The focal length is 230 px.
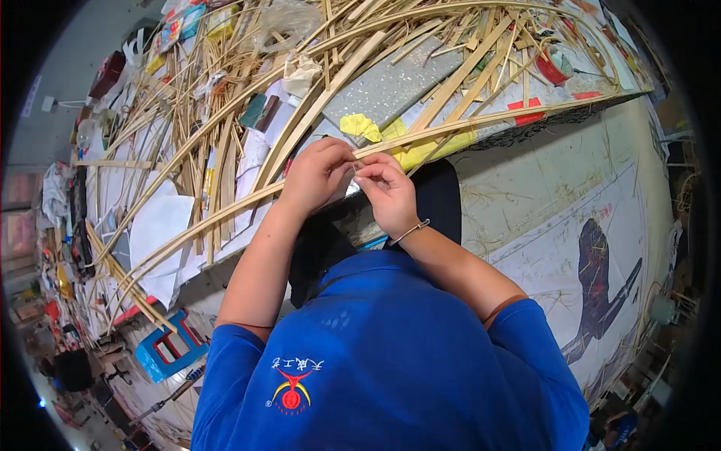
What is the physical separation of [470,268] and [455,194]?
0.352 metres

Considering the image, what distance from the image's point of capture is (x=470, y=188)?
1.040 meters

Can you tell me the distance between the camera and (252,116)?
36.7 centimetres

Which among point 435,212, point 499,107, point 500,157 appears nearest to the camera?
point 499,107

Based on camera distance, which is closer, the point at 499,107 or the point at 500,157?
the point at 499,107

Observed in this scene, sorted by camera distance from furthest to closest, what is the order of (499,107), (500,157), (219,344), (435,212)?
(500,157)
(435,212)
(499,107)
(219,344)

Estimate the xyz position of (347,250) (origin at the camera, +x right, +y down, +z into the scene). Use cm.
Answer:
(-1.4, 4.4, 63.3)

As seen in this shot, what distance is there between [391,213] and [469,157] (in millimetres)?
958

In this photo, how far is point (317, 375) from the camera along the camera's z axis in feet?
0.610

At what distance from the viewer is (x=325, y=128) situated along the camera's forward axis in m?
0.386

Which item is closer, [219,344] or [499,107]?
[219,344]

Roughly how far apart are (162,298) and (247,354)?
0.394m

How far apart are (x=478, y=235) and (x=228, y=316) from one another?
3.708ft

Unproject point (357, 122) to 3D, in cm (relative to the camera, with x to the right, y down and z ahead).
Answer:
(0.8, -18.4, 35.2)

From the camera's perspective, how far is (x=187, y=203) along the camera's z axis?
38.3 centimetres

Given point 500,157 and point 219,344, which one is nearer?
point 219,344

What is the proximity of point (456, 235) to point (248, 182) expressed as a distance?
1.659 feet

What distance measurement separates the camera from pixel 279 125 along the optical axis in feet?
1.209

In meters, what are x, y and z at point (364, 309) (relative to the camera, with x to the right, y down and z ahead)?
(0.014, 0.086, 0.253)

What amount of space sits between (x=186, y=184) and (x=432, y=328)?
1.744 feet

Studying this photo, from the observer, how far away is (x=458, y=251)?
0.306 m

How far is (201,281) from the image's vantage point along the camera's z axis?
4.009 feet

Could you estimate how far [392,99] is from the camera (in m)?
0.346
